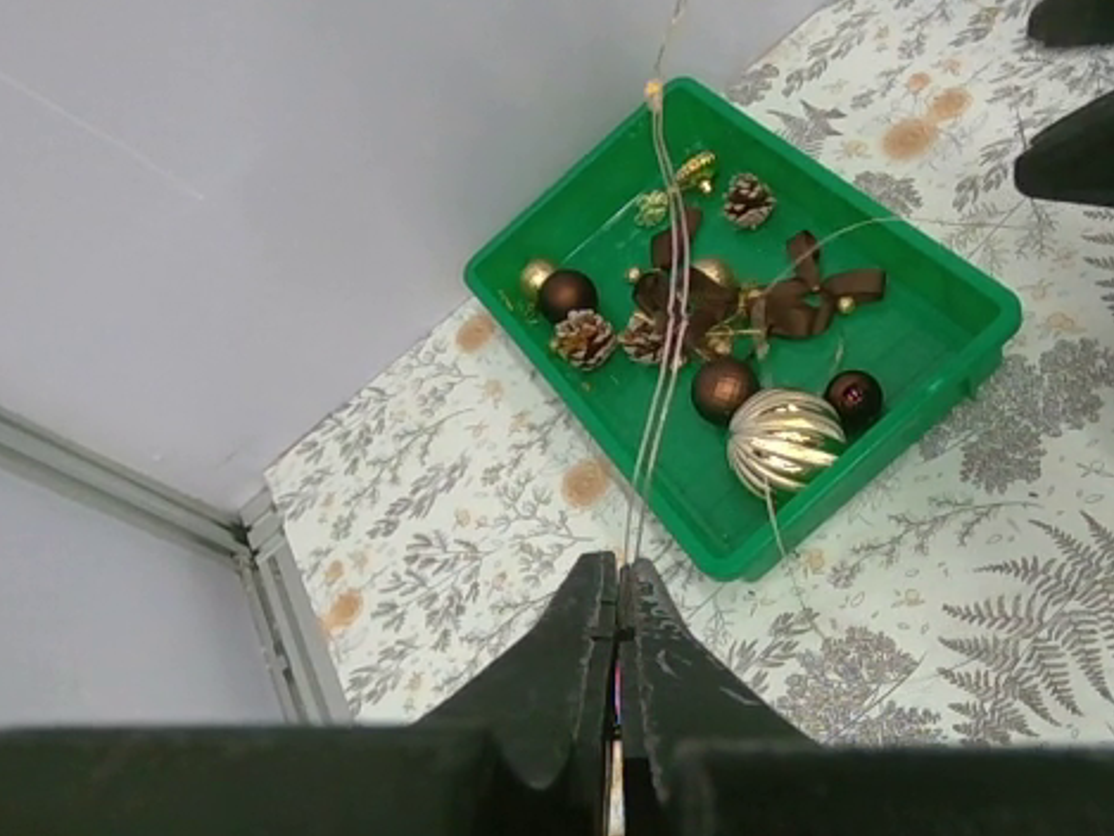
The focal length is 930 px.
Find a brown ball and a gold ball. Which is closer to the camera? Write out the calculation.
Brown ball: at (728, 381), depth ≈ 62.5 cm
Gold ball: at (537, 271), depth ≈ 76.1 cm
Depths: 62.5 < 76.1
Answer: brown ball
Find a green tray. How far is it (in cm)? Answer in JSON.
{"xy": [934, 338], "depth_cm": 61.8}
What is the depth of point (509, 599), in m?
0.674
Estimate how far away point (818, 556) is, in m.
0.590
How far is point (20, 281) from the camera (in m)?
0.627
